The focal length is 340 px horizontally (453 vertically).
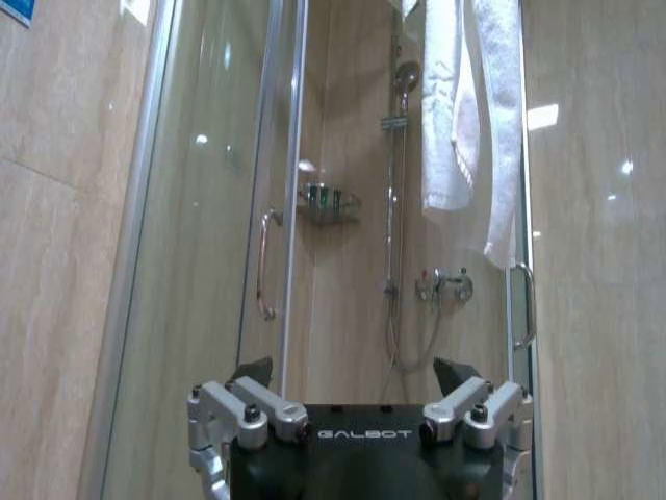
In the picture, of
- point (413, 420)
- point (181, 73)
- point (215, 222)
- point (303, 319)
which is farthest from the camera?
point (303, 319)

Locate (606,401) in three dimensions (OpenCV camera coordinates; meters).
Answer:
(0.738, 0.303, 0.904)

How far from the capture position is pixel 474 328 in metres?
1.128

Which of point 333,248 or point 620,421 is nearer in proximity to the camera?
point 620,421

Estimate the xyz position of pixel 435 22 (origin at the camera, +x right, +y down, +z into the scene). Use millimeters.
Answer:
(178, -299, 588)

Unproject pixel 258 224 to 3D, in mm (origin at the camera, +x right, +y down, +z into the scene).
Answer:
(-132, -37, 604)

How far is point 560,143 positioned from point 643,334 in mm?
496

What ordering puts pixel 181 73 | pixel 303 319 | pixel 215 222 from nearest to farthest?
pixel 215 222, pixel 181 73, pixel 303 319

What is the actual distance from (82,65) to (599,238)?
1.379 meters

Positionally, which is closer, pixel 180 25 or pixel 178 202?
pixel 178 202

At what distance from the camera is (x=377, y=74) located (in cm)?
152.6

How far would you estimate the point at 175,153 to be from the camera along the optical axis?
2.501ft

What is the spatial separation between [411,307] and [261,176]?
2.601 ft

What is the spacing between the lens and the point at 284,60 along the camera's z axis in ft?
2.180

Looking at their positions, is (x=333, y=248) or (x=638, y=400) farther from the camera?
(x=333, y=248)

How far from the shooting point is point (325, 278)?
145.7 cm

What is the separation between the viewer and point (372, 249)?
1.369m

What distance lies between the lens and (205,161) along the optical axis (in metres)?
0.705

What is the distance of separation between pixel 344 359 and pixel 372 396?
154 millimetres

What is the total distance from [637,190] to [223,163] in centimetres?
115.7

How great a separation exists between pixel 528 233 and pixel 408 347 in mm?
553

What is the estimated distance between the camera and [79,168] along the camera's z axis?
2.291ft

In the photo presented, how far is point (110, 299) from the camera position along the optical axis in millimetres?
728
